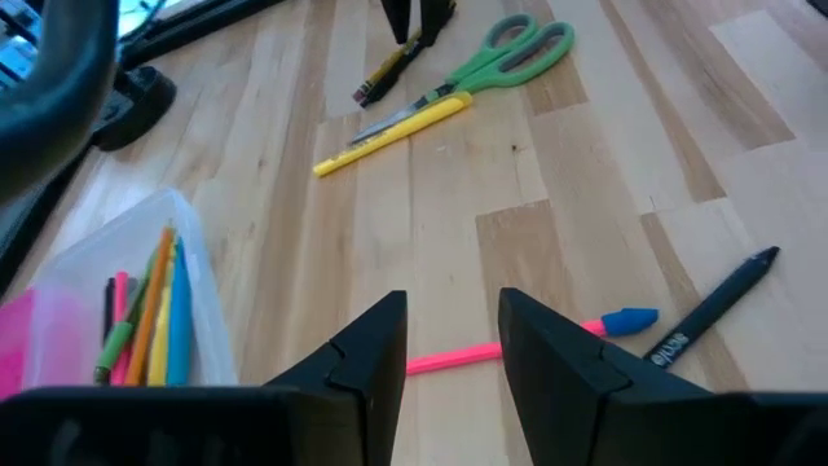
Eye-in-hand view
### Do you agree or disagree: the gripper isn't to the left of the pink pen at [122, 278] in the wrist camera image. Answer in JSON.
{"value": "agree"}

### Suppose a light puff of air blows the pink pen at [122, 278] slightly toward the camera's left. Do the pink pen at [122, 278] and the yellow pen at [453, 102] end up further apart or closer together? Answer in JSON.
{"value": "further apart"}

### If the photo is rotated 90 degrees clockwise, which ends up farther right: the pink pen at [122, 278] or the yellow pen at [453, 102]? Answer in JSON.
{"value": "the yellow pen"}

